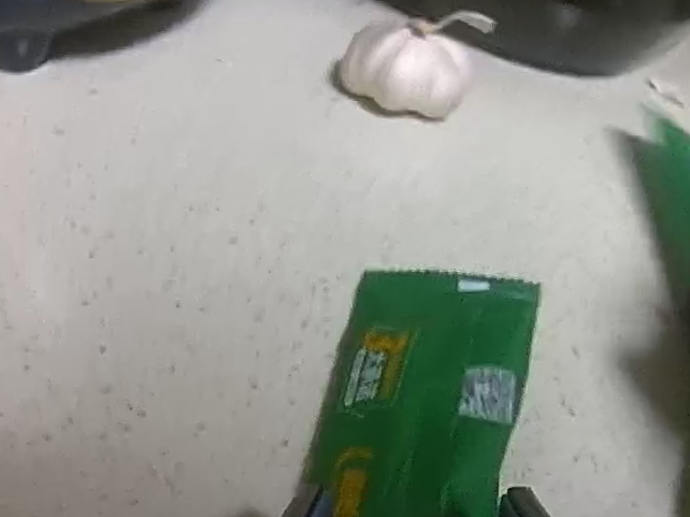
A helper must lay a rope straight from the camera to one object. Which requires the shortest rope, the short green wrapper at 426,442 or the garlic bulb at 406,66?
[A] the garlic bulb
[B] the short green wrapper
B
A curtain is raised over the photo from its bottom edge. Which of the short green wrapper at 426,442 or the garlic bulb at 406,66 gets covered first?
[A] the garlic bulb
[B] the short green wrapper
B
